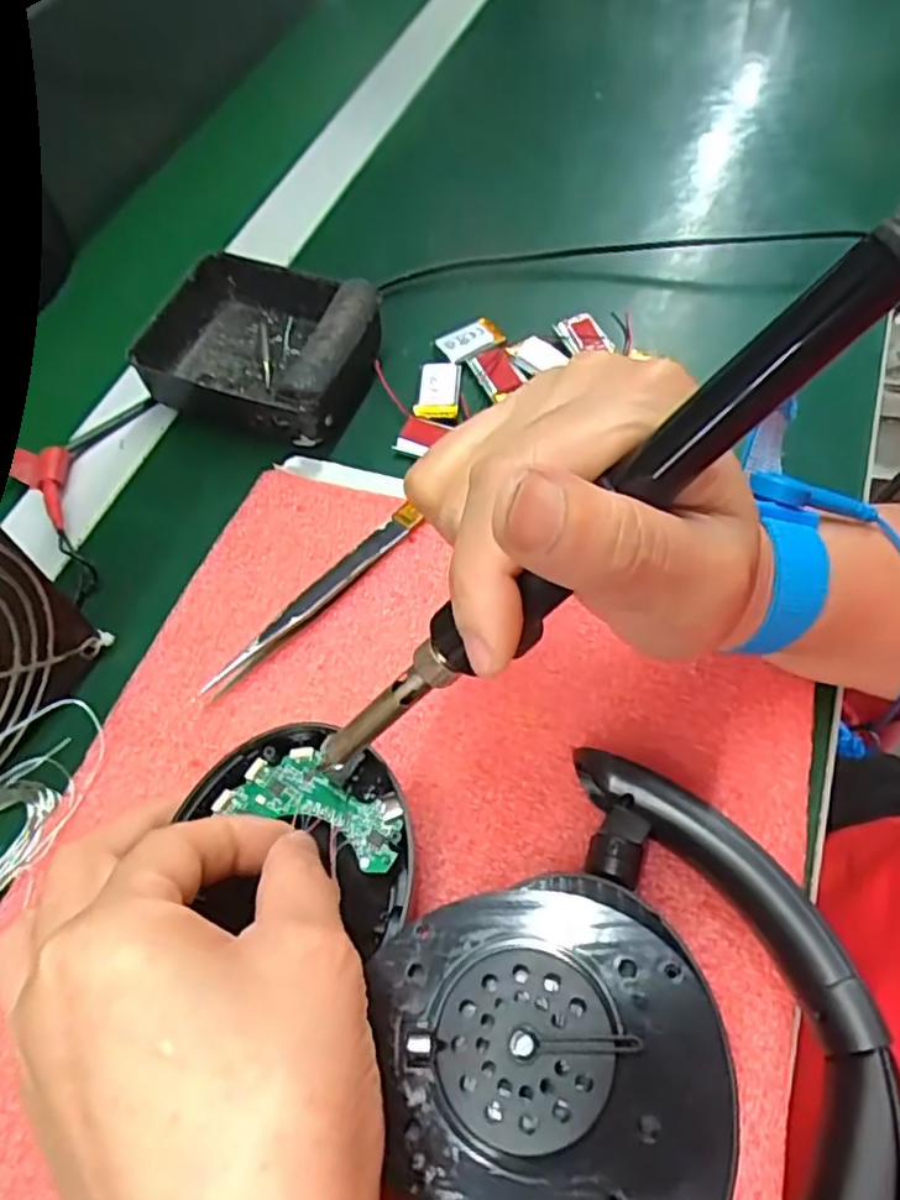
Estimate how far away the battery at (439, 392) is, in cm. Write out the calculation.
Edge pixels: (436, 362), (436, 421)
Physical size ≈ 2.7 cm
Size in the image = 421 − 362 = 59 px
Focal length ≈ 760 px
Distance from the camera = focal length × physical size ÷ size in the image = 760 × 2.7 ÷ 59 = 34.8 cm
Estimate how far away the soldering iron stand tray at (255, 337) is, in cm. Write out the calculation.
Edge pixels: (145, 327), (370, 386)
Physical size ≈ 10.5 cm
Size in the image = √((370 − 145)² + (386 − 327)²) = 233 px
Distance from the camera = focal length × physical size ÷ size in the image = 760 × 10.5 ÷ 233 = 34.2 cm
